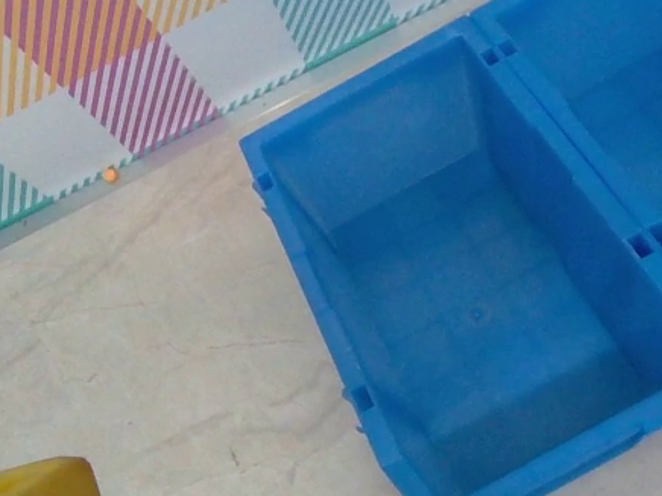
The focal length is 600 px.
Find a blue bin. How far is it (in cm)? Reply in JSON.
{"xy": [512, 329], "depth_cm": 37.4}
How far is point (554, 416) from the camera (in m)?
0.35
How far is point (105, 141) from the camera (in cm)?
51.2
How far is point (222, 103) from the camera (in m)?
0.53
